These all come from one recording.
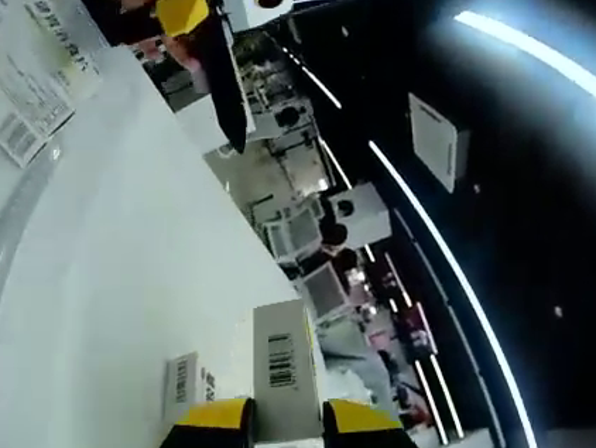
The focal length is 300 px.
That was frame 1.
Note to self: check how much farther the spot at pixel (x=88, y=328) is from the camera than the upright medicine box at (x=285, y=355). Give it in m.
0.030 m.

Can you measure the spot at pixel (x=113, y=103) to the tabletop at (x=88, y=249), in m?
0.205 m.

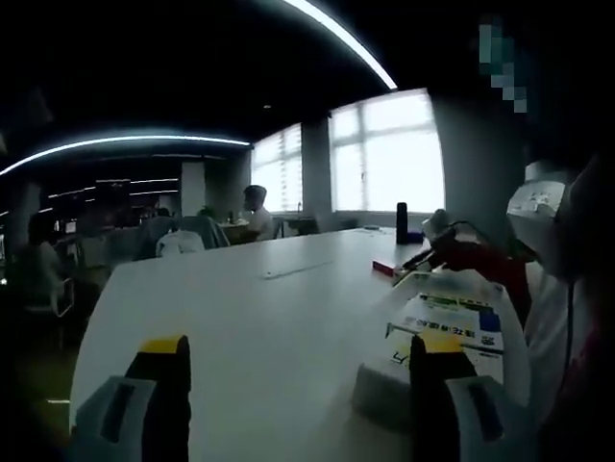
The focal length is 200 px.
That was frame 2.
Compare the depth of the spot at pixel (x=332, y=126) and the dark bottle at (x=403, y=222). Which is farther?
The spot at pixel (x=332, y=126).

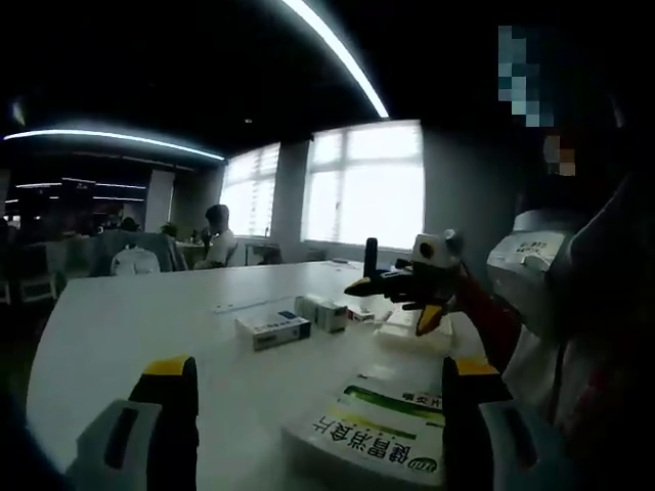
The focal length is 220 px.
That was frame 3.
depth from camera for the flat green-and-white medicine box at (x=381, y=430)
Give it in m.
0.114 m.

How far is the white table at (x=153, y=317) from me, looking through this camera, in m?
0.364 m.

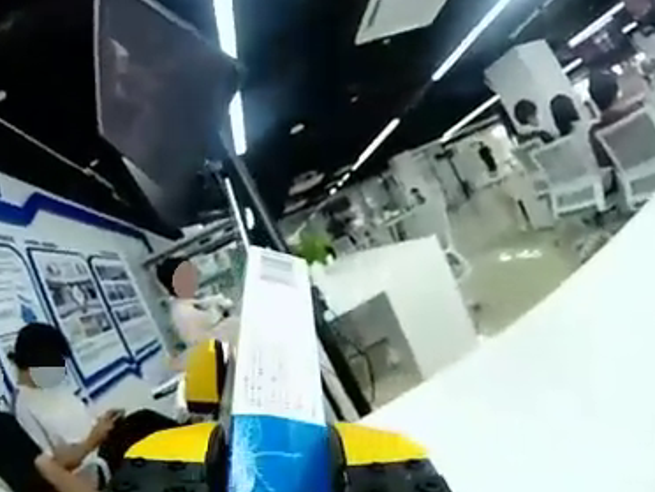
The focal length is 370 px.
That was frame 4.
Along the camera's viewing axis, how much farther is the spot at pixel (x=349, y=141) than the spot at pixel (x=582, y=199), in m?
2.951 m.

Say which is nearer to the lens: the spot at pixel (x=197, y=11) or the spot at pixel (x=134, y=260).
The spot at pixel (x=197, y=11).

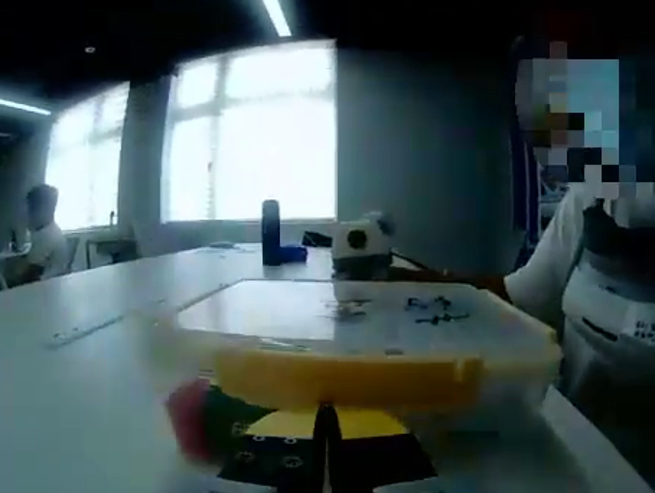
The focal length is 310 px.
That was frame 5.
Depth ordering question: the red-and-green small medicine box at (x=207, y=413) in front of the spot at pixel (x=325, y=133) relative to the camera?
Yes.

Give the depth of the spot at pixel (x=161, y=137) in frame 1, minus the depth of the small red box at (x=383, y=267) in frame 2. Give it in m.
-0.154 m.

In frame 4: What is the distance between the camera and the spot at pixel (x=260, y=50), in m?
2.871 m.

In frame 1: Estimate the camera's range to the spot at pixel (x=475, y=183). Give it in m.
2.857 m.

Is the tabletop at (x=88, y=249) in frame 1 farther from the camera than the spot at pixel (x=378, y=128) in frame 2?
No.

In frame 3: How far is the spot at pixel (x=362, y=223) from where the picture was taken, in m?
2.808 m.

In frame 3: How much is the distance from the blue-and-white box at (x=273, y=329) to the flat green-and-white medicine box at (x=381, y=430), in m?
0.272 m.

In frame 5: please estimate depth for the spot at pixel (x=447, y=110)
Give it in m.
2.348 m.

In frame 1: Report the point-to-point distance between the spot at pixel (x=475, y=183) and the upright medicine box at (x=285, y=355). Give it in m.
3.396 m.

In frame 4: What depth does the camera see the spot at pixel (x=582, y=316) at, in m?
0.402 m.

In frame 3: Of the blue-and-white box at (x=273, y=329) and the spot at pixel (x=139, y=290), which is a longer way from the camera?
The spot at pixel (x=139, y=290).

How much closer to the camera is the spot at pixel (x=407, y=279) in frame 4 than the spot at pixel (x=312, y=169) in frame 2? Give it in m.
1.421 m.

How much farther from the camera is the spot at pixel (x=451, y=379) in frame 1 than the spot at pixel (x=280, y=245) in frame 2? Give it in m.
3.312 m.

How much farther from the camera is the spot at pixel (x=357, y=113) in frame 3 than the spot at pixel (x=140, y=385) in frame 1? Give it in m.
2.486 m.

